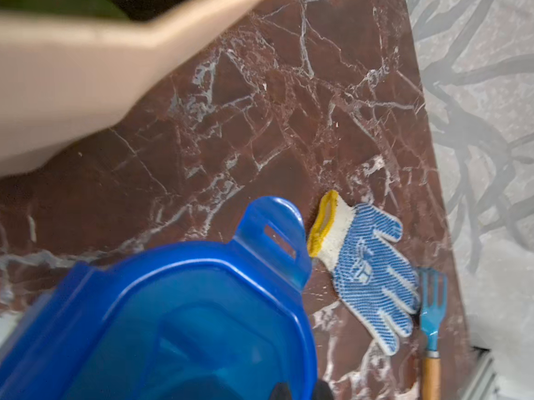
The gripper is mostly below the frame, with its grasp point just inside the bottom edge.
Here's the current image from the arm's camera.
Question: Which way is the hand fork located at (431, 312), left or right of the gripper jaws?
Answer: Right.

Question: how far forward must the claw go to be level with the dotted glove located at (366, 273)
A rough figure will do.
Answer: 0.23 meters.

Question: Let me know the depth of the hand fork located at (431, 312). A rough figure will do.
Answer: 0.43 meters.

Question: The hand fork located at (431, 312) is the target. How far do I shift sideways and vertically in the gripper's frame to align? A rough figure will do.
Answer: Right 0.19 meters, down 0.21 meters.

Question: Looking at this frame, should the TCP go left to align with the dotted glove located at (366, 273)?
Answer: Nope.

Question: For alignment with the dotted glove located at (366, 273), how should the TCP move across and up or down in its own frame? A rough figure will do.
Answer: Right 0.08 meters, down 0.12 meters.

